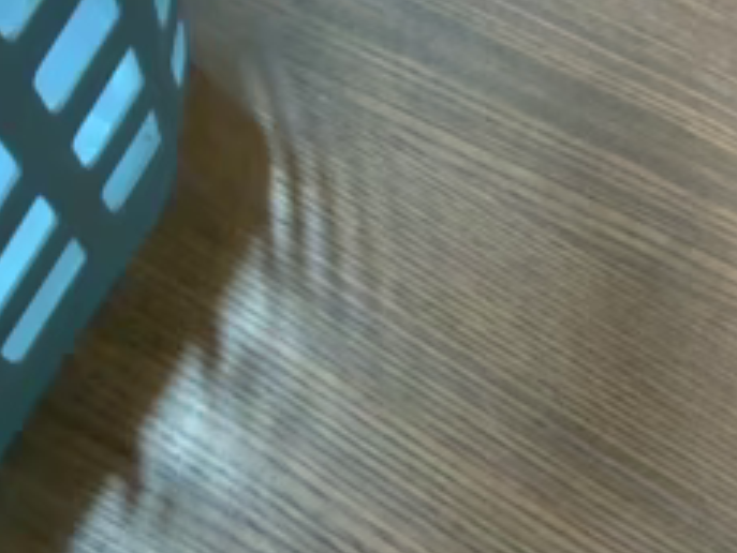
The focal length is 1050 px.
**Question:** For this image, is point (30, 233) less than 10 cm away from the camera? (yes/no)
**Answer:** No.

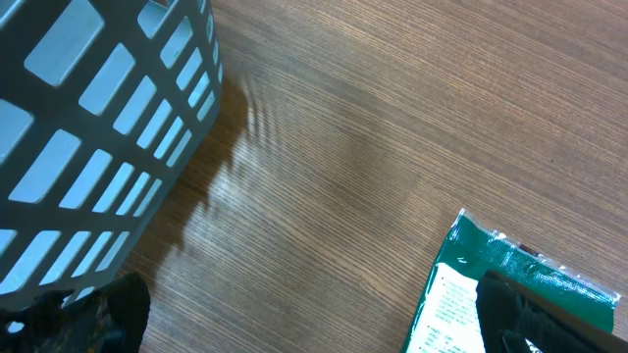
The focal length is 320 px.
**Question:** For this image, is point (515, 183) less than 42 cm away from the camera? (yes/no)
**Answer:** Yes.

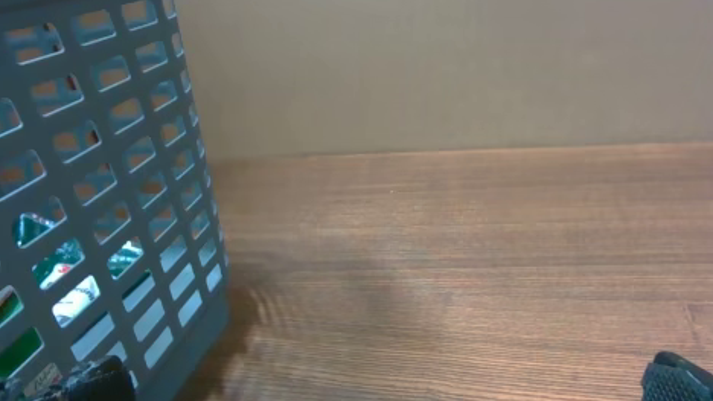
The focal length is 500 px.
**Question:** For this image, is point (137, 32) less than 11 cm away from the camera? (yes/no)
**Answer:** No.

